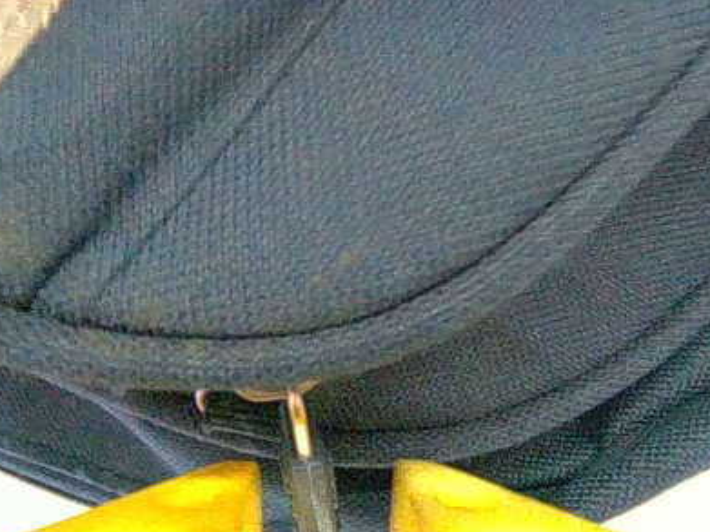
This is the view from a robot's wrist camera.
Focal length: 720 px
From the viewpoint of this photo, point (x=683, y=487) is 18.8 cm away.
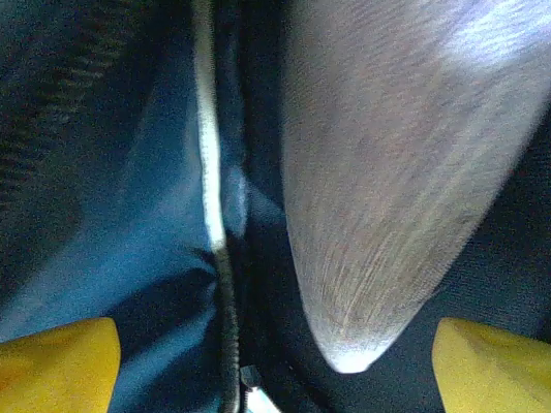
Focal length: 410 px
From the viewpoint of this photo, point (x=39, y=341) is 7.8 cm away.
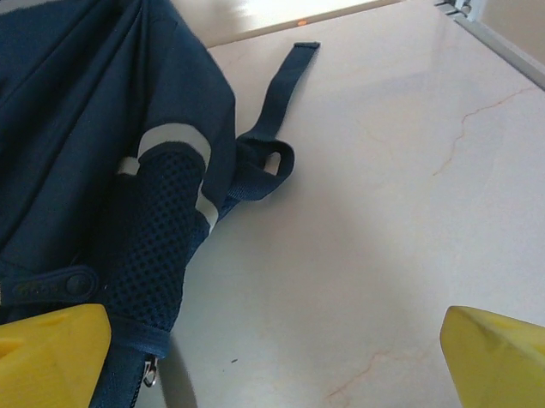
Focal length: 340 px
From the viewpoint of this photo, point (x=39, y=276) is 11.8 cm away.
